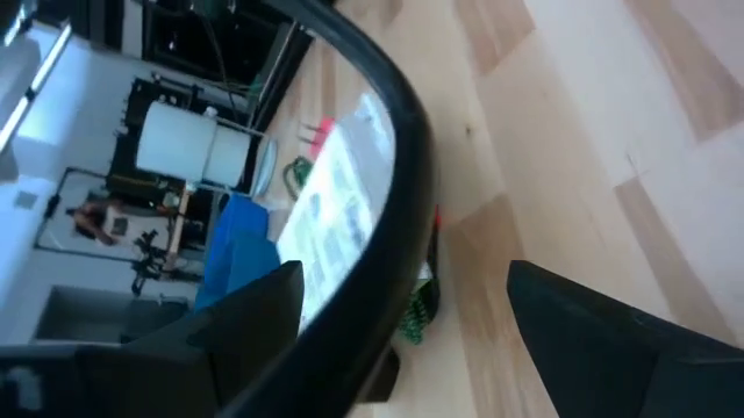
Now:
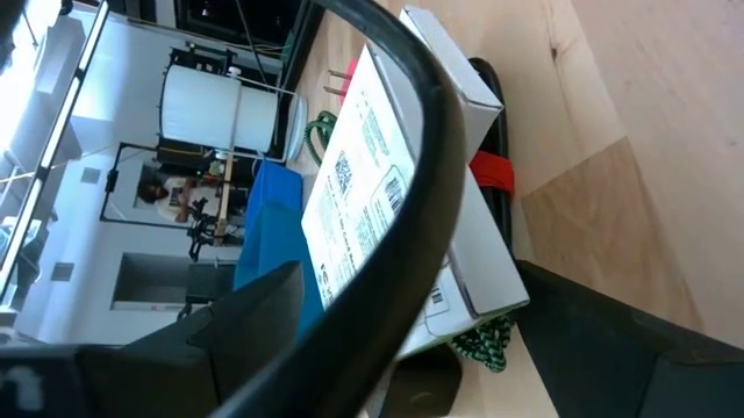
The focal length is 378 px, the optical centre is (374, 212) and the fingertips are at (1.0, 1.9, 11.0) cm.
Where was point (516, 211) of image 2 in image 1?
[441, 239]
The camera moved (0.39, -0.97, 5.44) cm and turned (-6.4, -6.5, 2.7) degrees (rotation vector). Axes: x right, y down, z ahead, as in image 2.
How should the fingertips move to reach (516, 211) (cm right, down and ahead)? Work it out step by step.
In image 1: (441, 239)
Lens distortion: small
With the camera's turn undone = (441, 239) rotated by (6.4, 6.5, -2.7) degrees = (486, 193)
Shift in x = 486 - 516 = -30 px
Pixels from centre = 486 - 374 = 112 px
Depth = (focal length * move right - pixels from centre * move ahead) / shift = (378 * 0.39 - 112 * 5.44) / (-30) = (147.42 - 609.28) / (-30) = -461.86 / (-30) = 15.4 cm
Right of the camera = (x - centre x) * depth / focal length = (516 - 374) * 15.4 / 378 = 5.8 cm
Down from the camera = (y - centre y) * depth / focal length = (211 - 212) * 15.4 / 378 = 0.0 cm
Offset = (right, down, depth) - fingertips = (5.8, 0.0, 15.4) - (1.0, 1.9, 11.0) = (4.8, -1.9, 4.4) cm
Between the fingers? no
